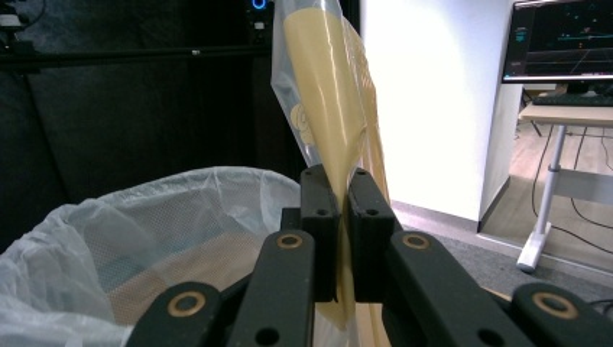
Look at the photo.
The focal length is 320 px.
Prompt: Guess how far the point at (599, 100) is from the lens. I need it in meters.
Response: 1.28 m

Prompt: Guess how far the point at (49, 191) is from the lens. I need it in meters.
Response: 1.08 m

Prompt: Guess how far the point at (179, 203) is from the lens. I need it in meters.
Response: 0.35 m

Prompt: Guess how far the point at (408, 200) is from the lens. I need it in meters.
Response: 1.96 m

